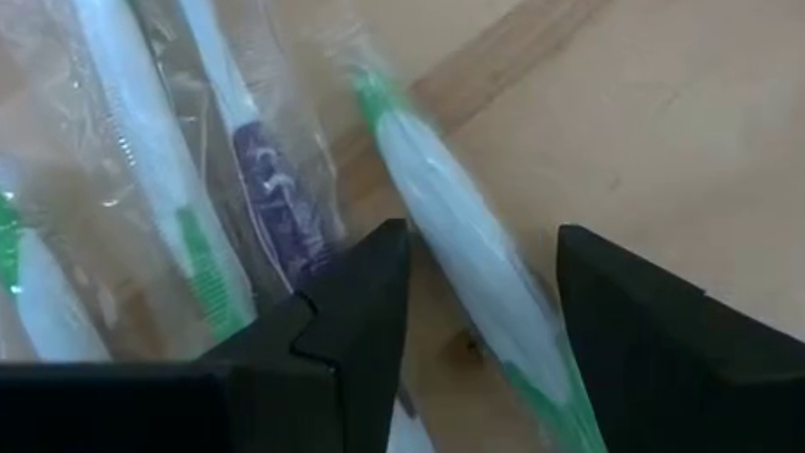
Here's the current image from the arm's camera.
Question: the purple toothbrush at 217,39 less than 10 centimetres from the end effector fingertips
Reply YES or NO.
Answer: YES

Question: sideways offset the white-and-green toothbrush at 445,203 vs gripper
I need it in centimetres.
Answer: Approximately 0.8 centimetres left.

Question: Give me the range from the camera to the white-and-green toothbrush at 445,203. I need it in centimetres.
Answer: 10.1 centimetres, roughly.

